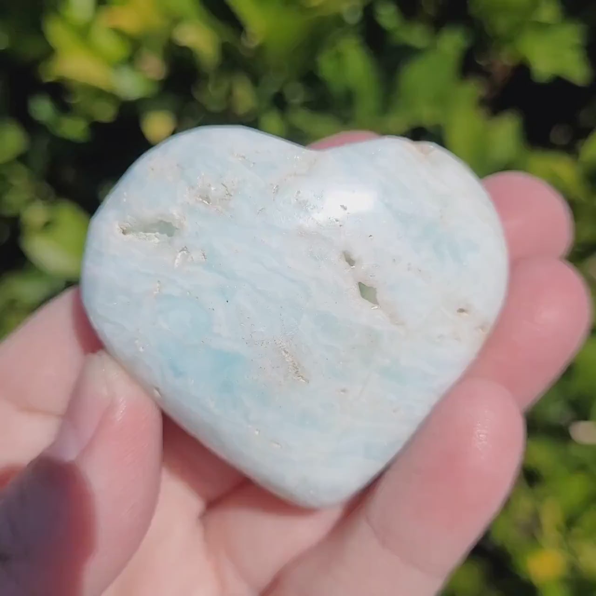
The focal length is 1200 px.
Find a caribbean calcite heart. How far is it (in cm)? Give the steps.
Location: (296, 296)
Opposite edges: (84, 275), (496, 317)
Span in pixels = sqrt((496 - 84)^2 + (317 - 275)^2) = 414 px
Real span ≈ 5.7 cm
Depth = focal length * real span / span in pixels = 1200 * 5.7 / 414 = 16.5 cm
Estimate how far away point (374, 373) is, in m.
0.166
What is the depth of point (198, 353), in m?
0.164
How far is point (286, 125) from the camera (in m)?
0.191
